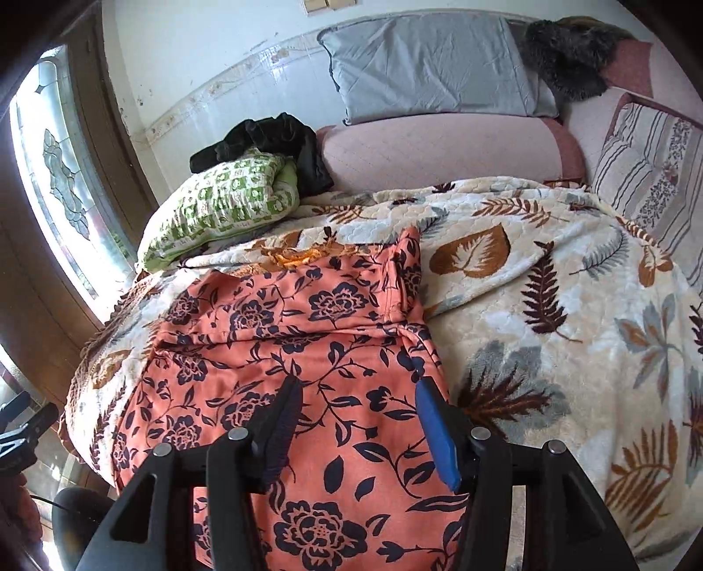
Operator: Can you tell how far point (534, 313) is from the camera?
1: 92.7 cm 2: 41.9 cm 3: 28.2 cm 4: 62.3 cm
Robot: 3
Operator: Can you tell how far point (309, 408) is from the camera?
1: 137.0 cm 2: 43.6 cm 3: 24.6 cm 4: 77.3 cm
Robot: 3
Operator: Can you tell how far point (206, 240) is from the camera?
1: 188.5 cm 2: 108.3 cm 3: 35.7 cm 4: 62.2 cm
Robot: 4
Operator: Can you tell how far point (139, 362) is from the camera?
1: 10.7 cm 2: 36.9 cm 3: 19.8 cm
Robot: 2
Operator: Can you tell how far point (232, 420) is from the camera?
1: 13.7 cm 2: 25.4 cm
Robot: 2
